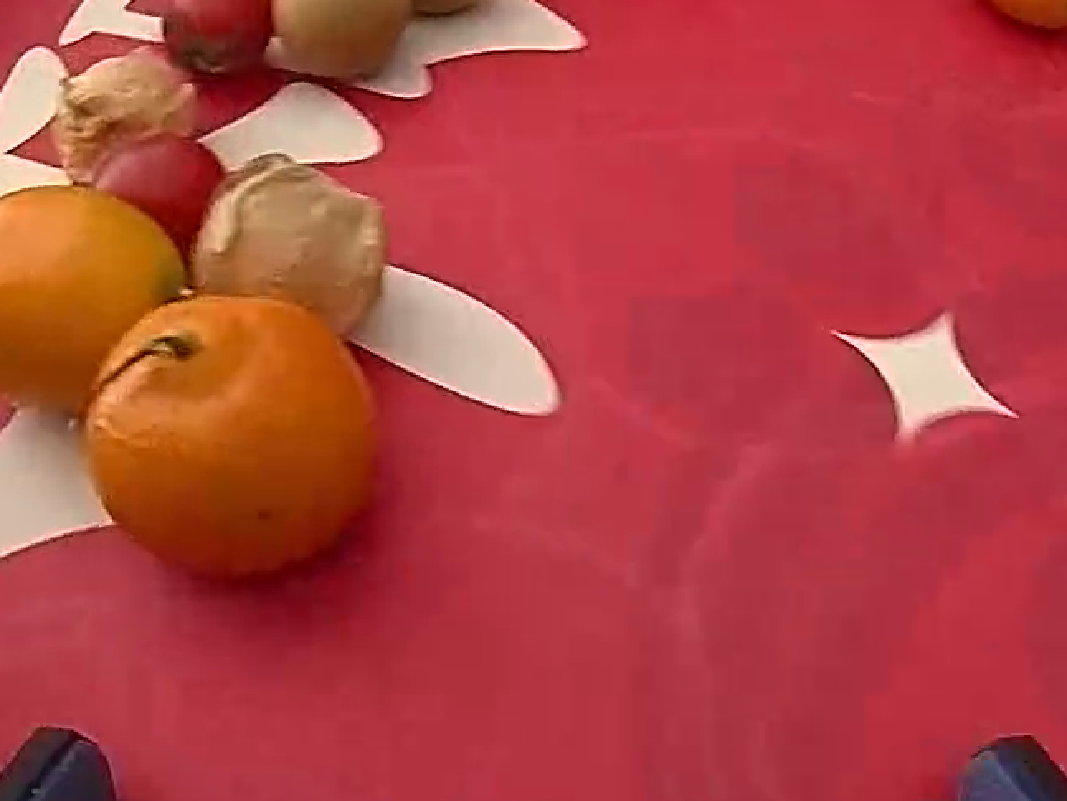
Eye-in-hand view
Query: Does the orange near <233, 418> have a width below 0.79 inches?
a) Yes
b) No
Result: b
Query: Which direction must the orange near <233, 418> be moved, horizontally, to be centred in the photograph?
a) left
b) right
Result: b
